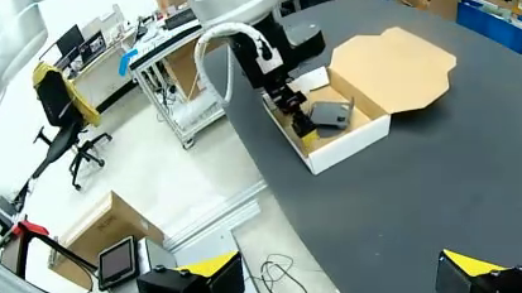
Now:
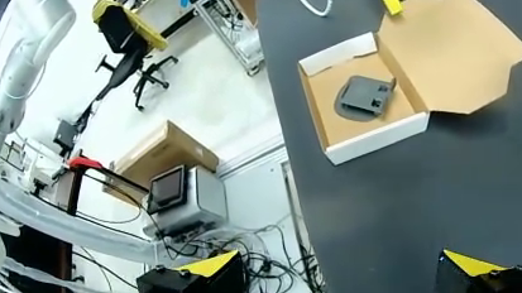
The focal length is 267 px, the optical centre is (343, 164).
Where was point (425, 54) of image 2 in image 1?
[374, 75]
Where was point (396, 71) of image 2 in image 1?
[351, 93]
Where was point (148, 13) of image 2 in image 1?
[83, 85]
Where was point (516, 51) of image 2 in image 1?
[448, 60]
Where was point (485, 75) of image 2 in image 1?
[428, 81]
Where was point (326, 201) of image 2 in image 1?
[314, 207]
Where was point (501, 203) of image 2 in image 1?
[471, 173]
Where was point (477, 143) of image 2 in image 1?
[434, 134]
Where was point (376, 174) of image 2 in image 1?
[355, 175]
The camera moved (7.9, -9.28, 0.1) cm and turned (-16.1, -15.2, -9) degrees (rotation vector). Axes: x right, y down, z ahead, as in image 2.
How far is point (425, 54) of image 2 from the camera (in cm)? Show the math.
Match in image 1: (374, 75)
Lens distortion: too large to triangulate
Depth by eye ≈ 37.1 cm
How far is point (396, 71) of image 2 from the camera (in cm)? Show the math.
Match in image 1: (351, 93)
Lens distortion: too large to triangulate
Depth by eye ≈ 40.1 cm
